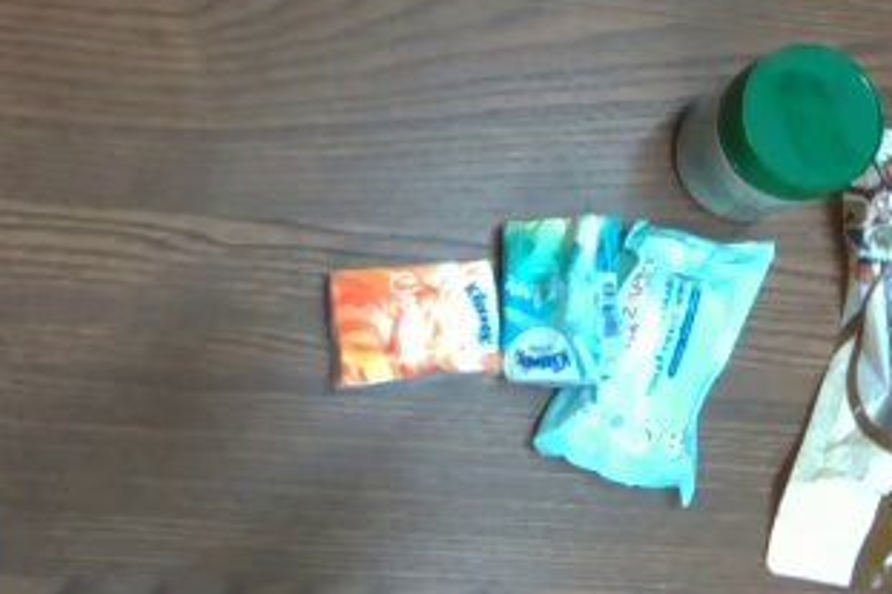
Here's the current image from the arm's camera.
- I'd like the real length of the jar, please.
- 0.098 metres
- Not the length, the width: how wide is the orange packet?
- 0.047 metres
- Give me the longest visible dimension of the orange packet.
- 0.072 metres
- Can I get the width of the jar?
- 0.061 metres
